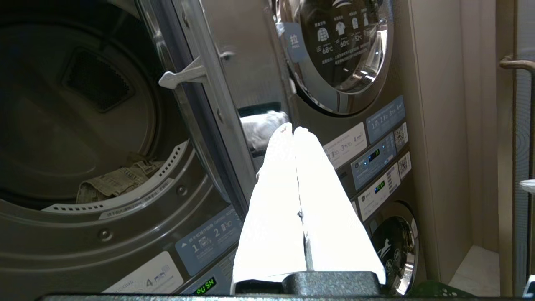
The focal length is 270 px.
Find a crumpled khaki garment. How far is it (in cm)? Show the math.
Pixel: (112, 184)
Endpoints: (115, 170), (124, 193)
Size in the image = √((124 − 115)² + (193 − 170)²) = 25 px
Real size ≈ 5.1 cm
Distance from the camera = focal length × real size ÷ size in the image = 270 × 5.1 ÷ 25 = 55.1 cm
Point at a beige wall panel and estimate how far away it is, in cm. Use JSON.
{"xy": [442, 126], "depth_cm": 126.8}
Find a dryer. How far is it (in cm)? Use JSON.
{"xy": [62, 108], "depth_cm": 48.2}
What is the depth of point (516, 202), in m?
0.93
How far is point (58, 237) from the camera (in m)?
0.48
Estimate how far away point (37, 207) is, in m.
0.47
